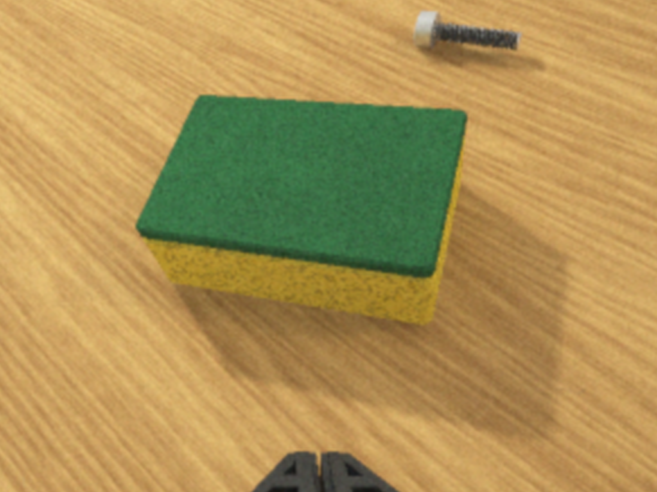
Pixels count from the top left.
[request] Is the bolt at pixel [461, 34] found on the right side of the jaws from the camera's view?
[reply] Yes.
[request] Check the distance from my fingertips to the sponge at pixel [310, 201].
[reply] 112 millimeters.
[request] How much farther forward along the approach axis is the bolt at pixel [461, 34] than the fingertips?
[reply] 204 millimeters.
